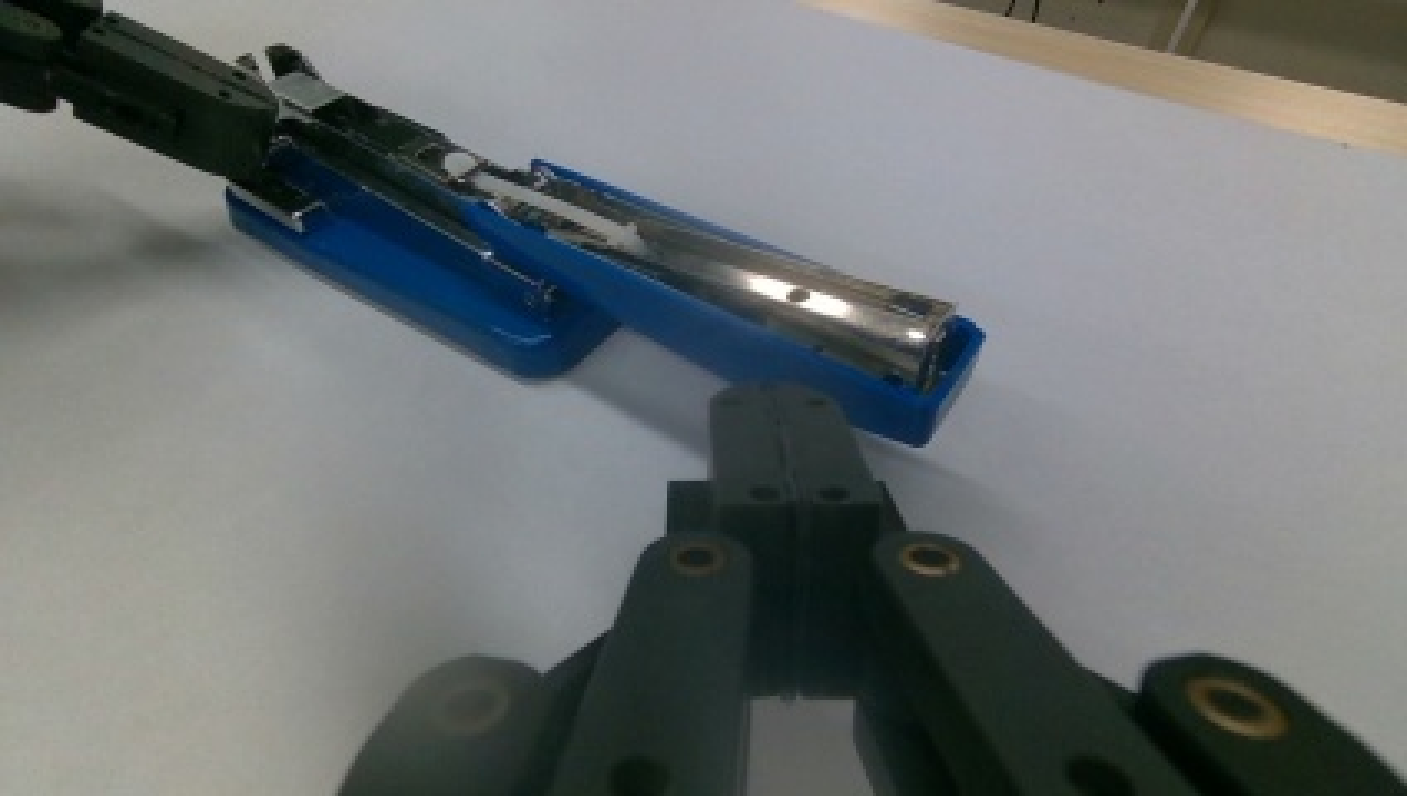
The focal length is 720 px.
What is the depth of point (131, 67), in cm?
17.5
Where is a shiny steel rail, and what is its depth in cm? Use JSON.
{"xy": [831, 300], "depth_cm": 12.9}
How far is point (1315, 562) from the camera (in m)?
0.135
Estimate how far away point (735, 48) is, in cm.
29.3
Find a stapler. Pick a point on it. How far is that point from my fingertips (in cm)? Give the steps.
Where the fingertips would meet: at (759, 439), depth ≈ 11.2 cm
Stapler: at (665, 283), depth ≈ 14.6 cm
Forward = object depth - fingertip depth = 14.6 - 11.2 = 3.4 cm
Right of the fingertips ≈ -1.6 cm
Down from the fingertips ≈ -2.9 cm
Total distance = sqrt(forward^2 + right^2 + down^2) = sqrt(3.4^2 + (-1.6)^2 + (-2.9)^2) = 4.7 cm
